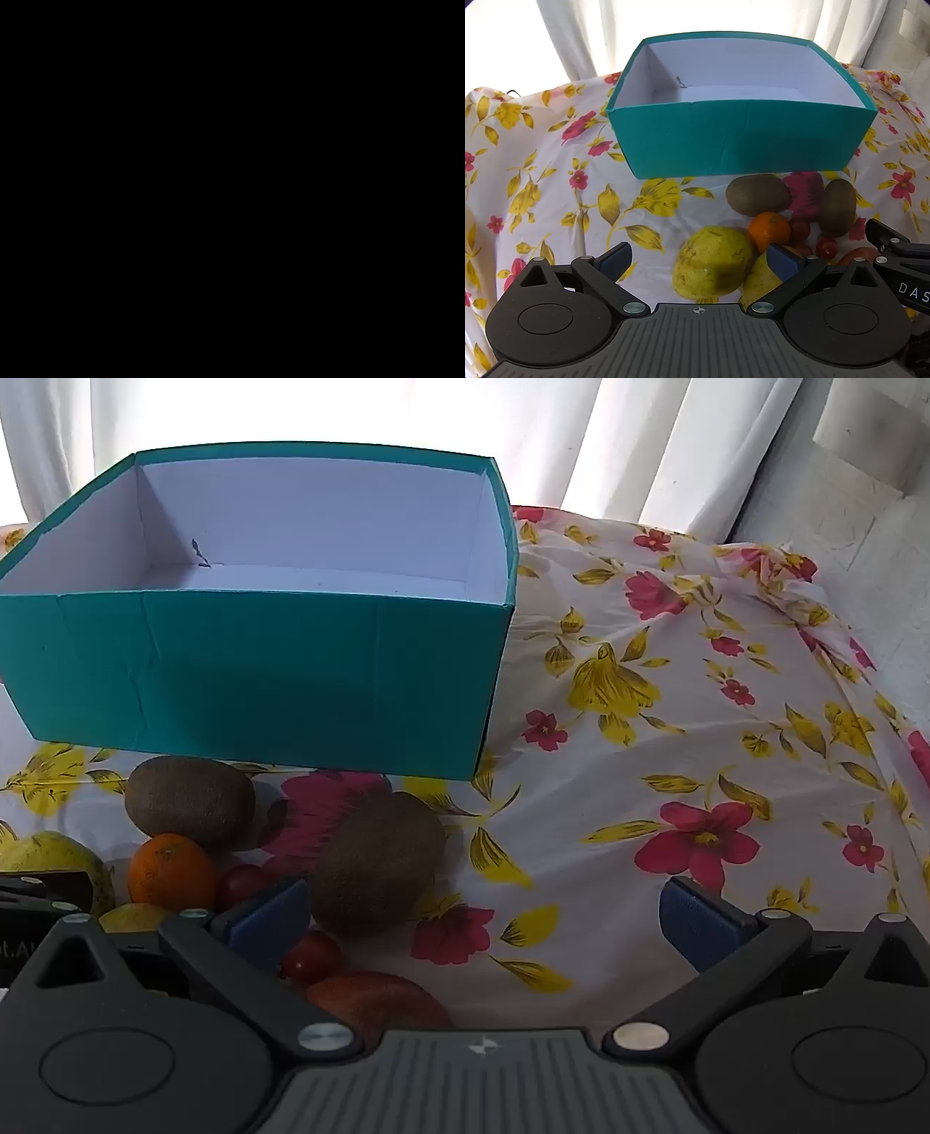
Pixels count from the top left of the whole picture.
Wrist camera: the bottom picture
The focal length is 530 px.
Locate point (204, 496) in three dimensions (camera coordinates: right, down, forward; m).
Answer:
(-0.204, -0.201, 0.348)

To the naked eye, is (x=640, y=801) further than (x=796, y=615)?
No

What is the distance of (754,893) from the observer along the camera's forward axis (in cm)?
26.3

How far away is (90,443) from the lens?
0.356m

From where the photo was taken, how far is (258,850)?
0.243m

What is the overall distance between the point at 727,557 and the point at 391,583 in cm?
35.0

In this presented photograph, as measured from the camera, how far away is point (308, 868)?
0.241 metres

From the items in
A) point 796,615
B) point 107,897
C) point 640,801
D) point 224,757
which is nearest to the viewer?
point 107,897

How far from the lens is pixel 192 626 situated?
0.202m

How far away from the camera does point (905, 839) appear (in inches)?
12.03

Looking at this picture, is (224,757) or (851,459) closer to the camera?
(224,757)

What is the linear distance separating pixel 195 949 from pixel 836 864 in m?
0.356

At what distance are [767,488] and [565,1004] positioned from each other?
0.616m

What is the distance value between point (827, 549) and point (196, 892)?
625 millimetres

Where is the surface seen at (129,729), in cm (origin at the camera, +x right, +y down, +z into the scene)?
(-18.4, -1.4, 25.2)

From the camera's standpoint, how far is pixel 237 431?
15.89 inches

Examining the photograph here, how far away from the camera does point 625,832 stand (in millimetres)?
277

